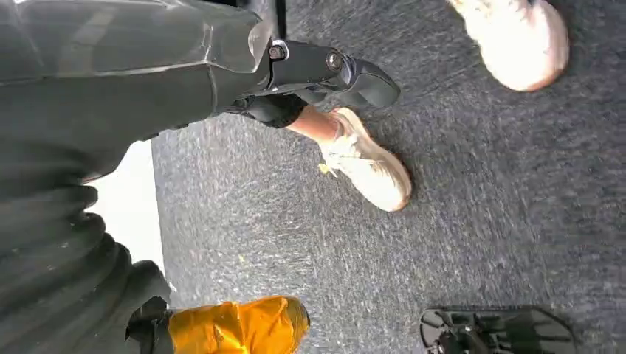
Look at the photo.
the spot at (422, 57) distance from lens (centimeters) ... 55.6
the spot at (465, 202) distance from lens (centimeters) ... 50.8
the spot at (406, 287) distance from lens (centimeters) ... 57.1
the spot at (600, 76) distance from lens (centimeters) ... 40.6
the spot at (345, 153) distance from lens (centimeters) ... 55.0
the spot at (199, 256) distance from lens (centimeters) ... 101.4
